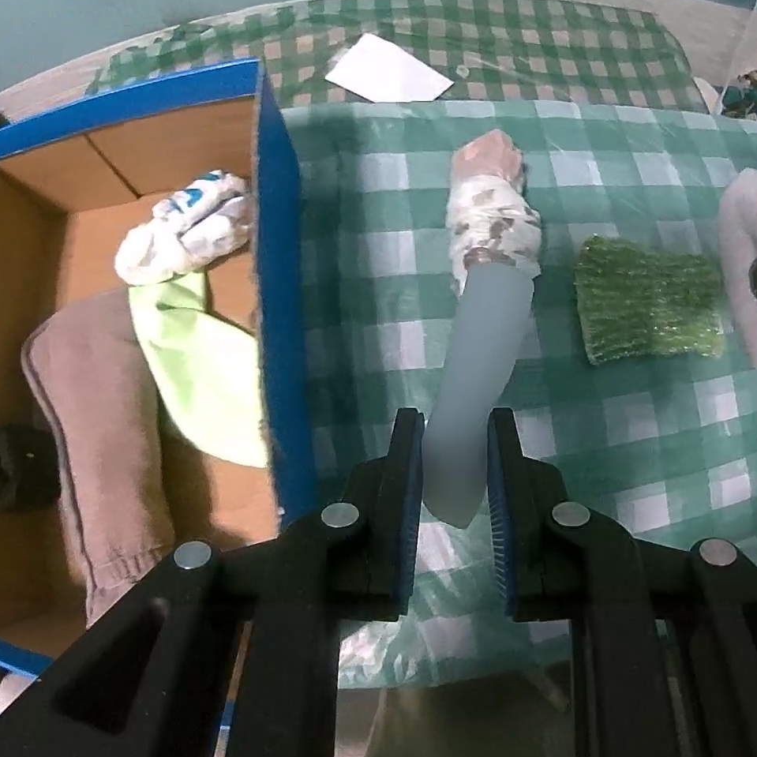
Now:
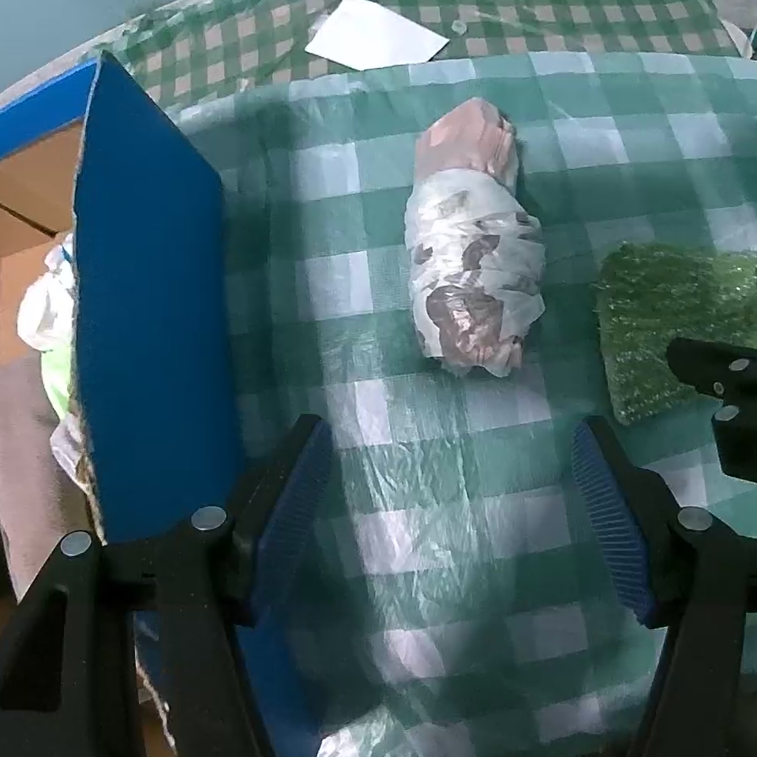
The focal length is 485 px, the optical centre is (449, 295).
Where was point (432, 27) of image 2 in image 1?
[439, 69]
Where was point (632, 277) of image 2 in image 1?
[601, 260]
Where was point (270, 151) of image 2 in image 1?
[341, 153]
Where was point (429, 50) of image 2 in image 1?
[436, 90]
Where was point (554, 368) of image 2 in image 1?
[544, 322]
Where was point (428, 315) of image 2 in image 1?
[464, 267]
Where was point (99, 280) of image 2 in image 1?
[263, 206]
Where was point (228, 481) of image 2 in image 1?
[302, 385]
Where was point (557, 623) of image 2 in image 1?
hidden
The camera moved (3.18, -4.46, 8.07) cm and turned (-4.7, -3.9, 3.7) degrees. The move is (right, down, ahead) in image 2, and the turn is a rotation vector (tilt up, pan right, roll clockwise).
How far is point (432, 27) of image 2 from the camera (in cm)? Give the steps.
In image 1: (439, 69)
Lens distortion: too large to triangulate
Depth by eye ≈ 63.0 cm
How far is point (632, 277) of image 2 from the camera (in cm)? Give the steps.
In image 1: (601, 260)
Lens distortion: too large to triangulate
Depth by eye ≈ 20.2 cm
